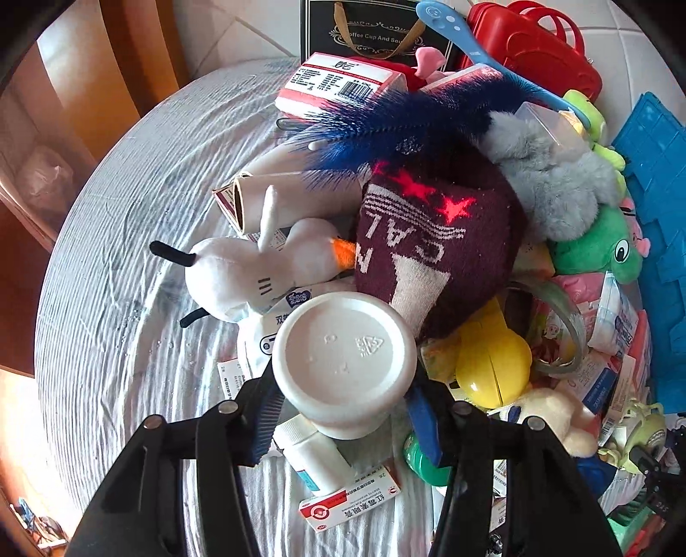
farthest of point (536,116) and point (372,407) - point (536,116)
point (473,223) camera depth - 13.3 centimeters
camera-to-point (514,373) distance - 13.2 centimeters
